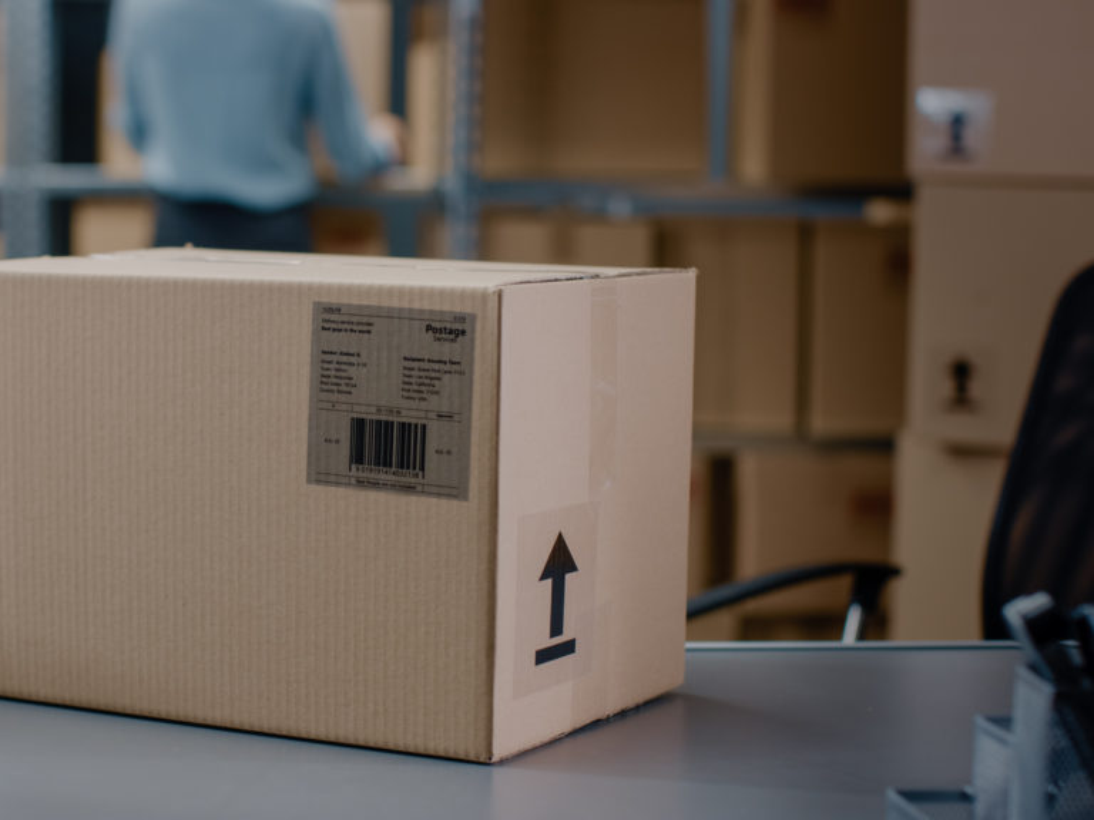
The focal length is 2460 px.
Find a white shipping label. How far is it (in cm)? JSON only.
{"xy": [391, 399], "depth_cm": 132.0}
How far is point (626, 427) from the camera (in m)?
1.393
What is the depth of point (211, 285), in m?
1.359
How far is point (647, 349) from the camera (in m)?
1.404
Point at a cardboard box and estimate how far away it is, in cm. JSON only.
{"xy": [311, 518], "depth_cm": 135.1}
